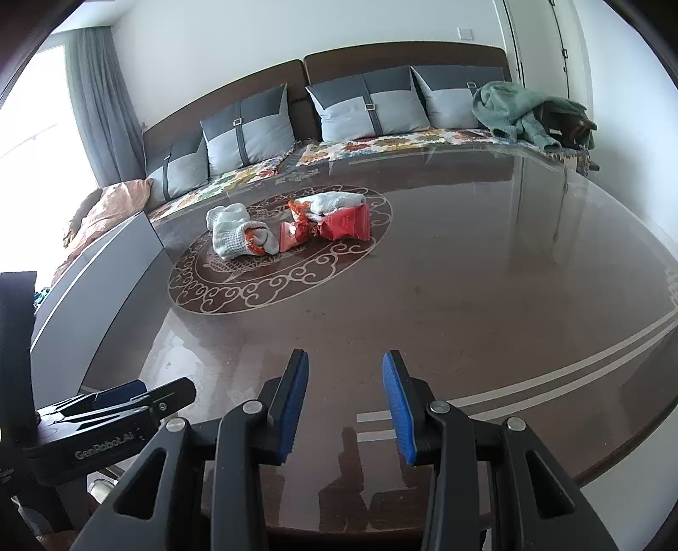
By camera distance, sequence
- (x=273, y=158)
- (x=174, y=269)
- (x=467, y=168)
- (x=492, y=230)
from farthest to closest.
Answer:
1. (x=273, y=158)
2. (x=467, y=168)
3. (x=174, y=269)
4. (x=492, y=230)

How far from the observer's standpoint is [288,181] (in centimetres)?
57.3

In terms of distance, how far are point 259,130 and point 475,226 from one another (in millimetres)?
1342

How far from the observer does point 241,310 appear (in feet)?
0.847

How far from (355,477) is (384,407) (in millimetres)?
50

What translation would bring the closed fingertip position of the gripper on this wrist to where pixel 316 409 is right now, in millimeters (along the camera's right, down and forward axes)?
(-19, 44, 35)

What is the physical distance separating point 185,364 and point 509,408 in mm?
276

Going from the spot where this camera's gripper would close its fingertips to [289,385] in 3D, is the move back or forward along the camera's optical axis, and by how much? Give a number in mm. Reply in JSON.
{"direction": "back", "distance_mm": 37}

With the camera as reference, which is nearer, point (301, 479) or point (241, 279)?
point (301, 479)

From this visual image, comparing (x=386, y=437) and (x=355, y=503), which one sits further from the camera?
(x=386, y=437)

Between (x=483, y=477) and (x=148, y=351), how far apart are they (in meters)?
0.344

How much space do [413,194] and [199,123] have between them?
1.637m

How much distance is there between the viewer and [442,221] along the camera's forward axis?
0.993ft

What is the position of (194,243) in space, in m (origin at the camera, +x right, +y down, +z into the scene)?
(-0.283, -0.090, 0.434)

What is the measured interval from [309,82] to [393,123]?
1.914 feet

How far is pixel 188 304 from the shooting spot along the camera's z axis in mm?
290

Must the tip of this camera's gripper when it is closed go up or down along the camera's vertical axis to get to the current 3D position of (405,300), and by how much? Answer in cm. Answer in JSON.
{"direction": "up", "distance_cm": 2.8}

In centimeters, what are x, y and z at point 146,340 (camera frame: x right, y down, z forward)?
(-24.9, 6.2, 25.8)

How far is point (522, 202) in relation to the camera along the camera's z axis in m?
0.307

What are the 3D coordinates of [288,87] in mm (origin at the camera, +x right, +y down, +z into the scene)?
(-317, -1186, 1153)

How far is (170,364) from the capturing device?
0.220 meters

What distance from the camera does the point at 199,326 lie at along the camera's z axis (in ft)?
0.833

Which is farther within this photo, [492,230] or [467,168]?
[467,168]

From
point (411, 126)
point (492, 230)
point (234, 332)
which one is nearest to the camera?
point (234, 332)

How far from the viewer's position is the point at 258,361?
20.5cm

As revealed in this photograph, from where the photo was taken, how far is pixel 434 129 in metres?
1.119

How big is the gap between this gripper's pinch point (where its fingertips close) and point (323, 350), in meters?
0.074
